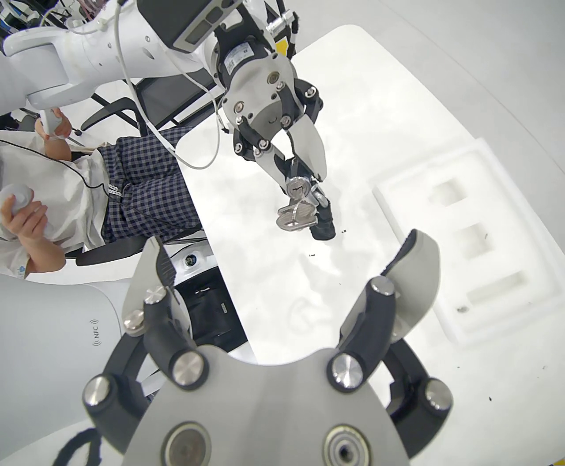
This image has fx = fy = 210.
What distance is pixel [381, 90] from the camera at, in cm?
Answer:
The depth is 46 cm.
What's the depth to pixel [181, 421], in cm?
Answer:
Looks like 5 cm.
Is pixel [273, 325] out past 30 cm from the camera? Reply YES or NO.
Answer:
YES
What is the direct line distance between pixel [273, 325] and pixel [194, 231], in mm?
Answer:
About 430 mm.
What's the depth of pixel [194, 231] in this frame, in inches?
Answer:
Close to 28 in.
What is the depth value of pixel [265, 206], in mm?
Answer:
496 mm from the camera.
